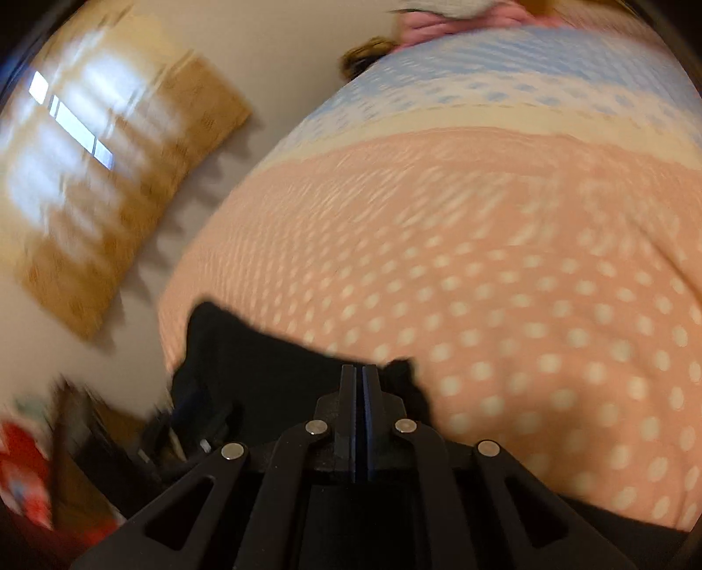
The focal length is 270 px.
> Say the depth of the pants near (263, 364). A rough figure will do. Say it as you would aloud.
Twenty centimetres.
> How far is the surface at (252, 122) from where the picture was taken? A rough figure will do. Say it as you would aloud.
One hundred twenty-one centimetres.
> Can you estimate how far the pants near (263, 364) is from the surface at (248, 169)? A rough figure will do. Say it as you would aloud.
One hundred forty-eight centimetres.
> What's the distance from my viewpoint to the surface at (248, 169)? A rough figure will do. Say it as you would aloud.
One hundred thirty-two centimetres.
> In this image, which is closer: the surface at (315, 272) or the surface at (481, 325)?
The surface at (481, 325).
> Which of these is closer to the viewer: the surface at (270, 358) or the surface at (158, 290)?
The surface at (270, 358).
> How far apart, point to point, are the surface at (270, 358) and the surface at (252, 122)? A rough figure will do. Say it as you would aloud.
One hundred fifty-six centimetres.
